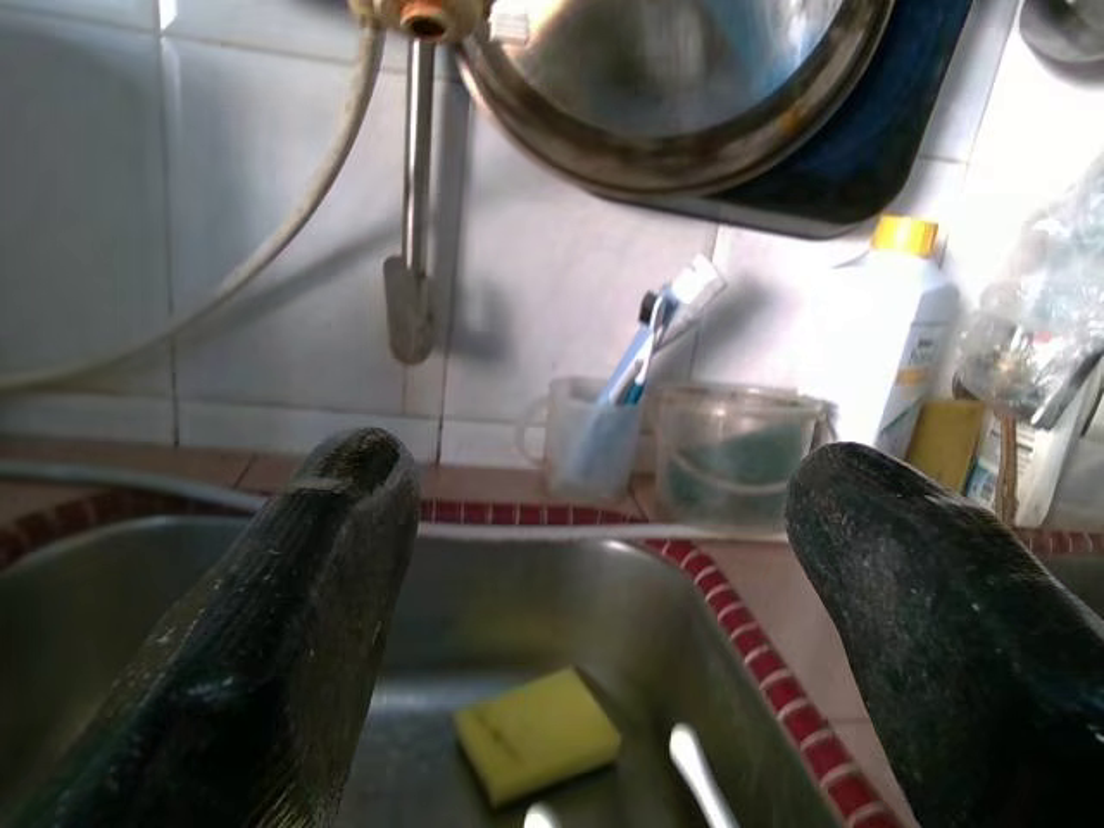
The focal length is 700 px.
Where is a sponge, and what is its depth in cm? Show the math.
Pixel: (542, 733)
Endpoints: (472, 761), (601, 710)
Span in the image = √((601 - 472)² + (761 - 710)²) = 139 px
Real span ≈ 9.4 cm
Distance from the camera = focal length · real span / span in the image = 700 · 9.4 / 139 = 47.3 cm
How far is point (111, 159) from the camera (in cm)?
43.7
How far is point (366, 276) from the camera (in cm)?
48.2
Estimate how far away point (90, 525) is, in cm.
40.7
